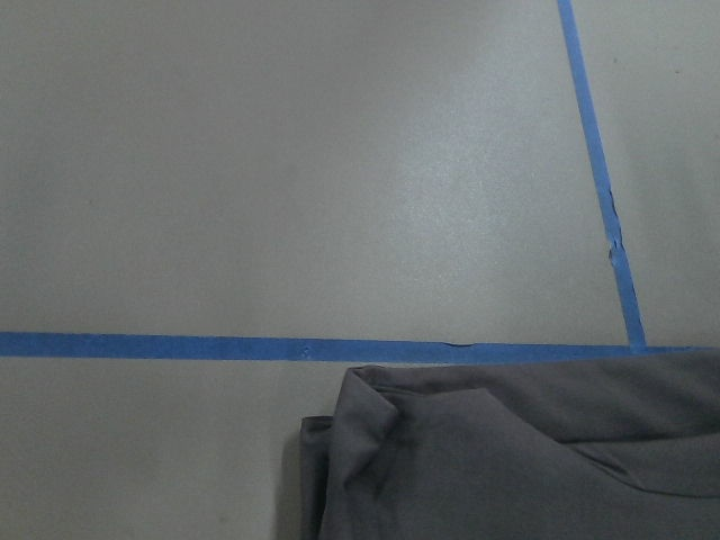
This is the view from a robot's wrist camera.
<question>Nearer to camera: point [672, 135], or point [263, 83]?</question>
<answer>Comparing how far point [672, 135] and point [263, 83] are from the camera, the nearer is point [263, 83].</answer>
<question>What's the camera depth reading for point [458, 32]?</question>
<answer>Point [458, 32] is at a depth of 31.6 centimetres.</answer>
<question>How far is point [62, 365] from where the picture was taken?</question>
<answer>Point [62, 365] is at a depth of 21.2 centimetres.</answer>
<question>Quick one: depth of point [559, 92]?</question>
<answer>The depth of point [559, 92] is 31.5 centimetres.</answer>
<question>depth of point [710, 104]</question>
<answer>Point [710, 104] lies at roughly 33.6 centimetres from the camera.</answer>
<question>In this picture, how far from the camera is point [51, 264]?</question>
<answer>In camera coordinates, point [51, 264] has a depth of 22.6 centimetres.</answer>
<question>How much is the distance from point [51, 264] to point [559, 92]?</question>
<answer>distance from point [51, 264] to point [559, 92] is roughly 28.8 centimetres</answer>
